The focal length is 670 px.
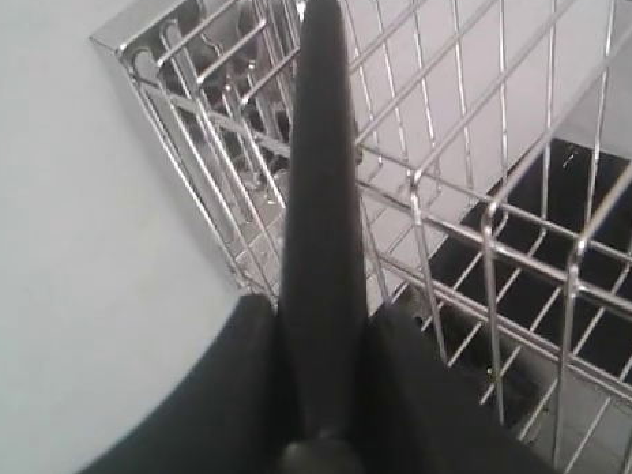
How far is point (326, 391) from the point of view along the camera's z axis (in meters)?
0.093

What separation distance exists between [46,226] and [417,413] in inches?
8.39

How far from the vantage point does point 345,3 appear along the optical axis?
31.9cm

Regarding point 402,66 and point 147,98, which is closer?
point 147,98

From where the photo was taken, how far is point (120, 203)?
27.8 cm

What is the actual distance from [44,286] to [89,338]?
38mm

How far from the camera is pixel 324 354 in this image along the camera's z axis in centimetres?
9.7

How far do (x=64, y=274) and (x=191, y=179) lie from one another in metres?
0.065

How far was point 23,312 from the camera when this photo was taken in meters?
0.269

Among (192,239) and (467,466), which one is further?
(192,239)

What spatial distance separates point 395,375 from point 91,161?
202mm

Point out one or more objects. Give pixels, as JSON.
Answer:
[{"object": "wire holder", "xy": [486, 232]}, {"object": "black knife", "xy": [322, 149]}]

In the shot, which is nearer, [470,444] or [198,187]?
[470,444]

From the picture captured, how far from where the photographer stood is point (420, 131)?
0.419 metres

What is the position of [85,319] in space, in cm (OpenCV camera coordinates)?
(-9.8, 3.5, 29.2)

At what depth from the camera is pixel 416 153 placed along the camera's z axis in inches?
16.83

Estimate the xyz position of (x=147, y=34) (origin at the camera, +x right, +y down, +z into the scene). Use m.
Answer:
(-0.060, -0.072, 0.238)

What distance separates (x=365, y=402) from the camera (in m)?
0.095
